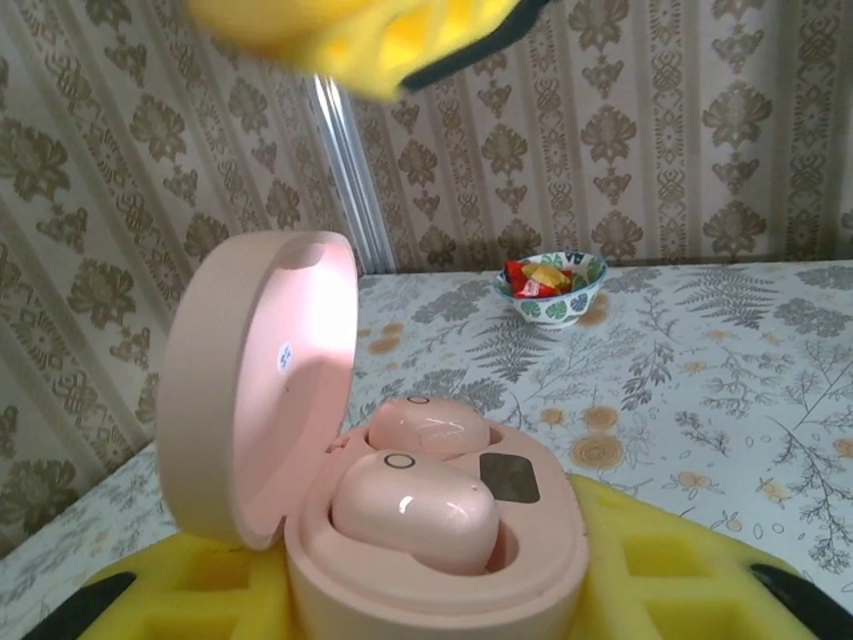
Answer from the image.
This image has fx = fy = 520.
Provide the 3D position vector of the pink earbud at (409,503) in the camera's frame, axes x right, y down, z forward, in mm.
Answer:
(-2, 21, 60)
